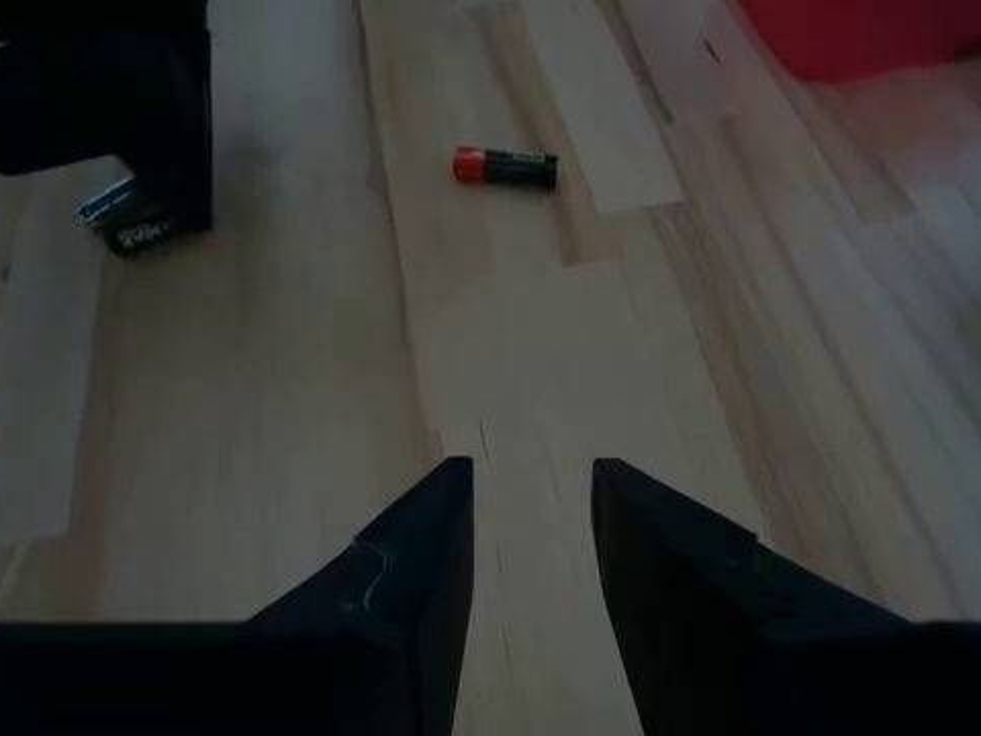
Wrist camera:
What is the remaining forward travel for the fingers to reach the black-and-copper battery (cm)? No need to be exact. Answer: Approximately 23 centimetres
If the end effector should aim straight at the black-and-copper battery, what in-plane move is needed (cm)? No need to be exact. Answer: Left 0 centimetres, up 4 centimetres
